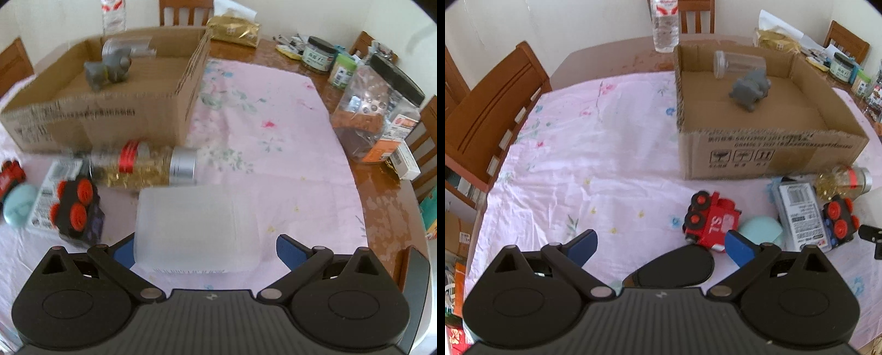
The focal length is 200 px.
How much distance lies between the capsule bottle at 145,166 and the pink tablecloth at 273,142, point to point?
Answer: 15cm
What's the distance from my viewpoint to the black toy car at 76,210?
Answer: 12cm
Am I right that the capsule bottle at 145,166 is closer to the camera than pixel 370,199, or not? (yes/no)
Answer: Yes
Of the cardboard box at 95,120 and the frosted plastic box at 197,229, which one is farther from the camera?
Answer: The cardboard box
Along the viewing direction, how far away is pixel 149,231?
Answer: 11cm
